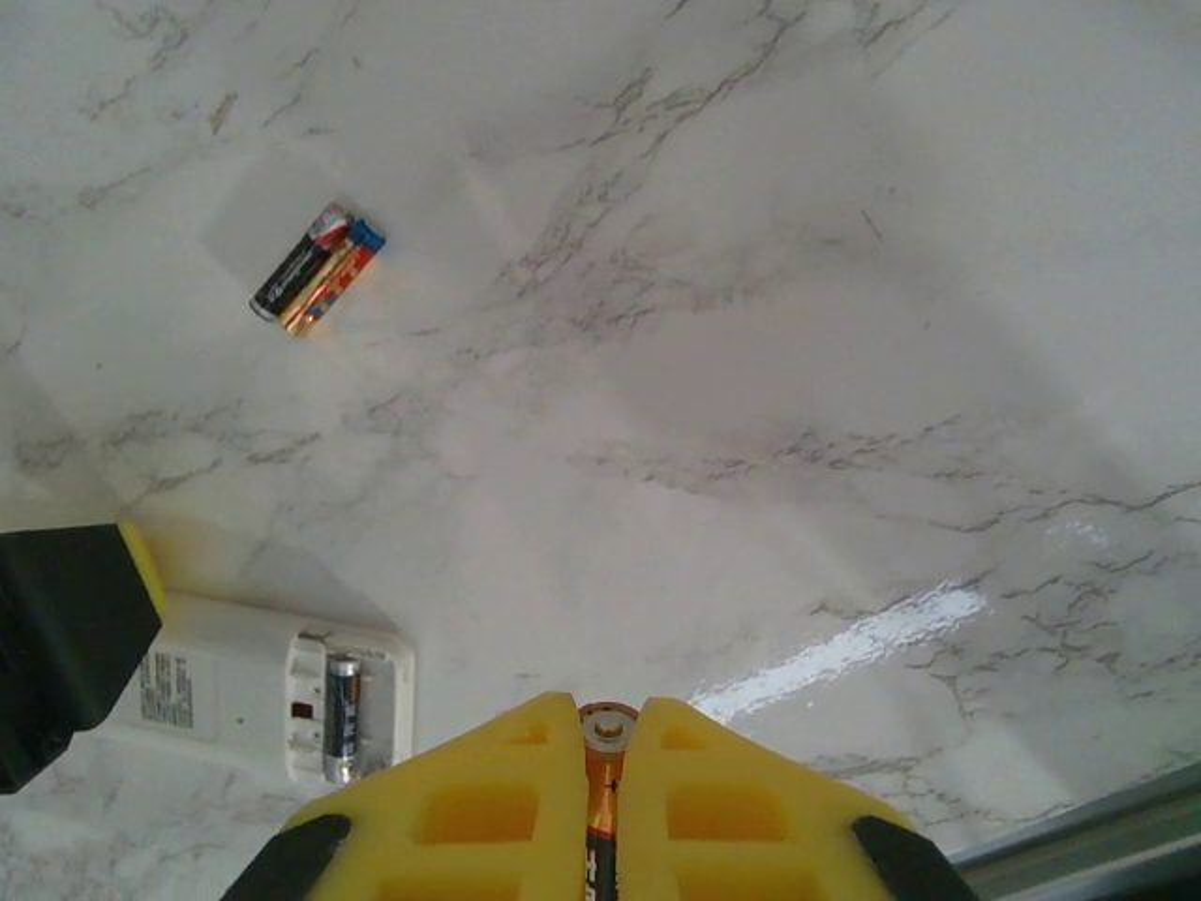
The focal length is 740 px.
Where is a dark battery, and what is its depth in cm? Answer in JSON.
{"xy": [327, 233], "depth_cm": 22.1}
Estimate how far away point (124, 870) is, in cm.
28.5
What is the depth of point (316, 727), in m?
0.239
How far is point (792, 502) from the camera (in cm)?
21.2
